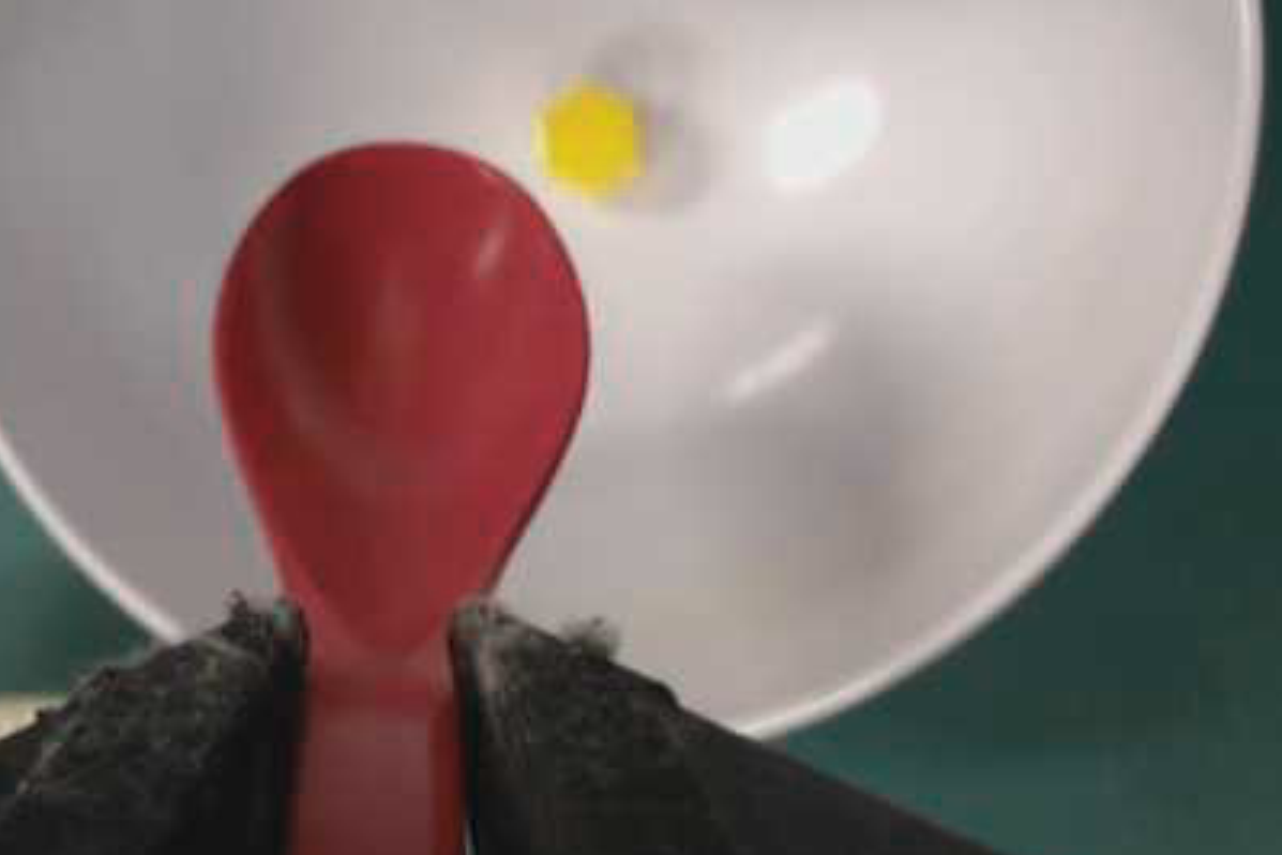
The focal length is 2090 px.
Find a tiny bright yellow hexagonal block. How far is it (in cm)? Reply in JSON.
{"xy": [589, 133], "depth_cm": 27.9}
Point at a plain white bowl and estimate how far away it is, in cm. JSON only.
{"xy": [923, 14], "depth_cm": 26.8}
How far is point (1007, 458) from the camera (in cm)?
23.5
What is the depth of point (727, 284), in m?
0.280
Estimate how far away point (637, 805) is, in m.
0.101
